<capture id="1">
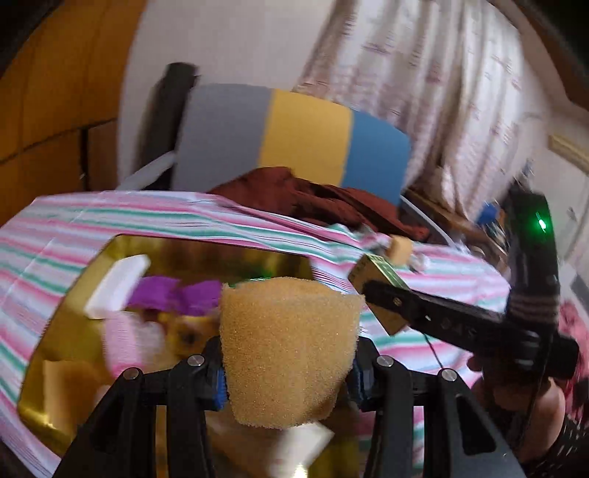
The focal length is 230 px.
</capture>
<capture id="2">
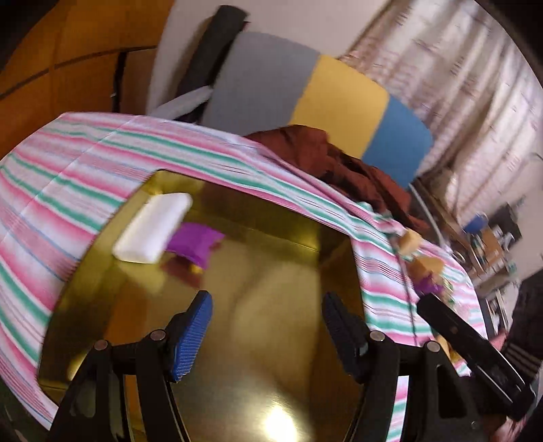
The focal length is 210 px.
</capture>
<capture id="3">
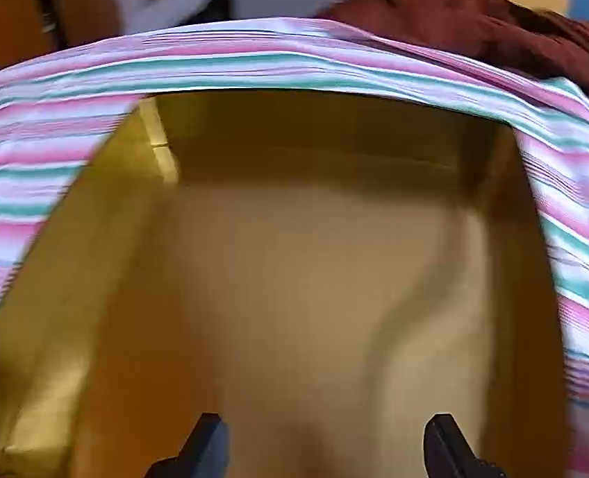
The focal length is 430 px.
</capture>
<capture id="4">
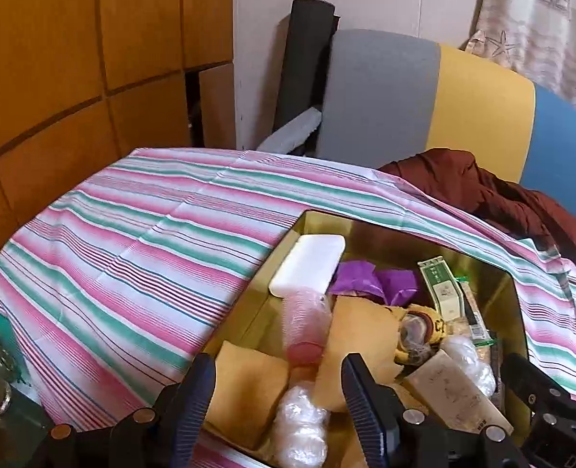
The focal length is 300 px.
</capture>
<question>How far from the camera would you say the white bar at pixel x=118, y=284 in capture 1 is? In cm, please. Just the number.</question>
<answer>20.4</answer>
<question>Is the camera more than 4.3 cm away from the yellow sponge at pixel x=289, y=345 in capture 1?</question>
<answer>Yes</answer>
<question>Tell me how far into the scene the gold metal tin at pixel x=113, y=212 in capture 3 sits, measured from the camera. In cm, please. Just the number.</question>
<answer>28.9</answer>
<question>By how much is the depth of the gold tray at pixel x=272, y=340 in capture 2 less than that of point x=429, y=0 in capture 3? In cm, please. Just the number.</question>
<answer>30.0</answer>
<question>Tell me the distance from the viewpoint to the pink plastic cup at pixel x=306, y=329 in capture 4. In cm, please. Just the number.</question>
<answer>24.1</answer>
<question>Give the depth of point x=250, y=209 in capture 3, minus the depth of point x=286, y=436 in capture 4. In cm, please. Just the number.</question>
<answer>12.3</answer>
